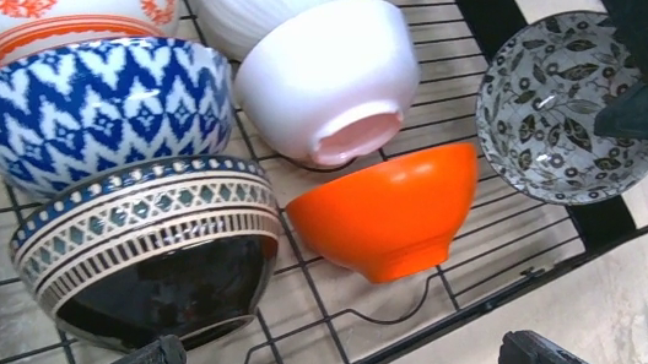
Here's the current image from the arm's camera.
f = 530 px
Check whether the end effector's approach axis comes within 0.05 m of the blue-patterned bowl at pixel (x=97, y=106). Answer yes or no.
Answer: no
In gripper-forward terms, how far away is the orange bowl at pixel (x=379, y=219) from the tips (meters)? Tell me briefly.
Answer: The orange bowl at pixel (x=379, y=219): 0.11 m.
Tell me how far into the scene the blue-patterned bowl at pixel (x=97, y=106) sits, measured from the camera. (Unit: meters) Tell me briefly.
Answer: 0.20 m from the camera.
